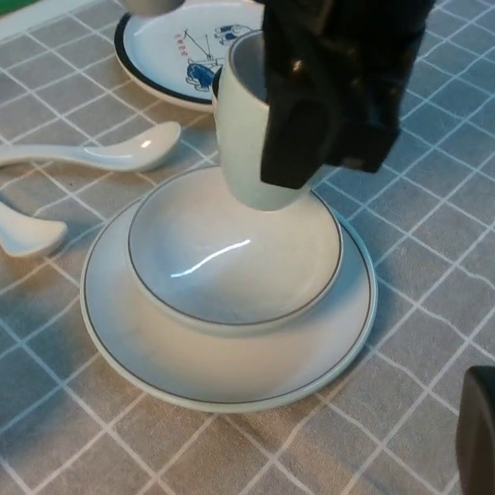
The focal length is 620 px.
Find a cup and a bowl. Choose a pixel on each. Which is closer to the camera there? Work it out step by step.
Cup: pixel (239, 107), depth ≈ 29.3 cm
Bowl: pixel (236, 263), depth ≈ 40.5 cm
Comparison: 29.3 < 40.5
Closer to the camera: cup
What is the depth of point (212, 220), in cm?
41.7
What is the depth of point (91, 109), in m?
0.51
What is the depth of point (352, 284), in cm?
39.4
